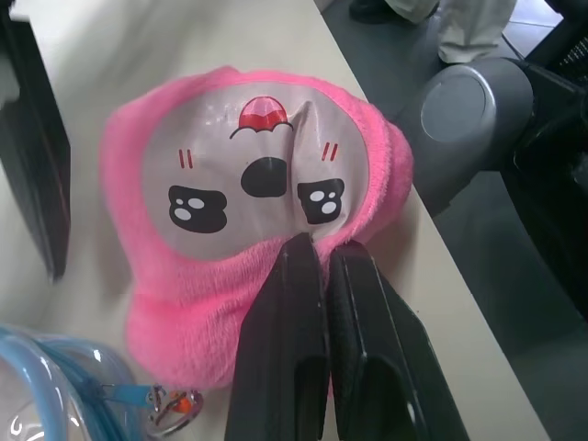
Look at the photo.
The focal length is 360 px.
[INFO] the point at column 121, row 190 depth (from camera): 11.5 cm
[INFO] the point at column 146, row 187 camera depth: 11.3 cm
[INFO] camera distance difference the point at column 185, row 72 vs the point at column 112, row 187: 10.2 cm
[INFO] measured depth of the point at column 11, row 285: 16.4 cm
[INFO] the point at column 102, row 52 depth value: 23.5 cm
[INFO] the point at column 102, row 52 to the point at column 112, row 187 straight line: 16.9 cm
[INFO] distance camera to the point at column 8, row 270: 16.8 cm
